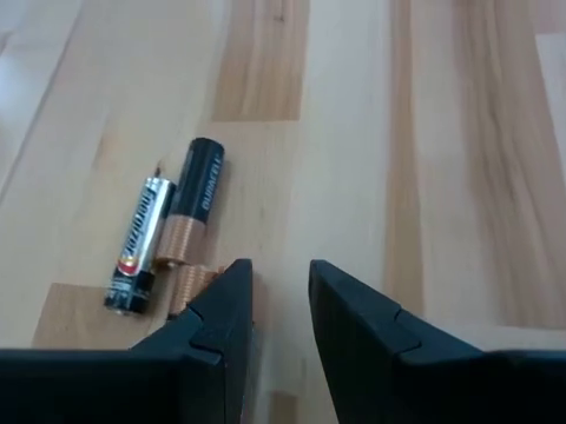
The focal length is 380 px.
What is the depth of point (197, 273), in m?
0.125
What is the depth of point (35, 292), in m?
0.146
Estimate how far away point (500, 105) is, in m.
0.135
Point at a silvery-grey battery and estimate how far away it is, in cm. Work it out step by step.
Pixel: (131, 284)
Endpoints: (123, 311), (164, 179)
Size in the image = sqrt((164 - 123)**2 + (311 - 179)**2) = 138 px
Physical size ~ 4.9 cm
Depth = focal length * physical size / size in the image = 380 * 4.9 / 138 = 13.5 cm
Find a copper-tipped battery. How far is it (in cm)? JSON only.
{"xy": [178, 251], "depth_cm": 12.8}
